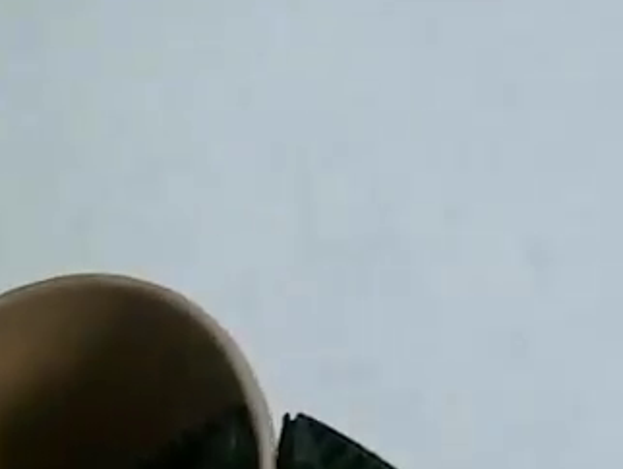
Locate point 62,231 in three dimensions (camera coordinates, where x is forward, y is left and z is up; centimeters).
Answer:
(22.2, 6.3, 0.1)

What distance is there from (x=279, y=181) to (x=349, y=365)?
0.055 metres

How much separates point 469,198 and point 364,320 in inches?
2.09

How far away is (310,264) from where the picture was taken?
0.778ft

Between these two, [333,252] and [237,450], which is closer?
[237,450]

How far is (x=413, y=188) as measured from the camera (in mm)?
256

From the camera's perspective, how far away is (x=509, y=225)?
260 mm

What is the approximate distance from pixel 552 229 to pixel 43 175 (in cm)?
14.7

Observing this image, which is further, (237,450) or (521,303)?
(521,303)

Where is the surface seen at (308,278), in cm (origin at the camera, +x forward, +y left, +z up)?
(23.5, 0.1, -1.2)

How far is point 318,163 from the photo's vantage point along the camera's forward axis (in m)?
0.251

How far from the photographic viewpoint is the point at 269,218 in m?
0.239

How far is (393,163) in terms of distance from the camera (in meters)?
0.258

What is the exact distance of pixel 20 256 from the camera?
0.217 meters

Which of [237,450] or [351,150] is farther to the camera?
[351,150]

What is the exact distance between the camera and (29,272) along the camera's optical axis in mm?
216

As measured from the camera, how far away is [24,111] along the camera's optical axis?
0.233 metres

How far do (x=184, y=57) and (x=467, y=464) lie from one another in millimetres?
137

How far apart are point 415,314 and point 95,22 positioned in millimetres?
121

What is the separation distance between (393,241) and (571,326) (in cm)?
5.8

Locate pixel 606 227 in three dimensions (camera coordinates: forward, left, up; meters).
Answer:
(0.270, -0.091, 0.002)
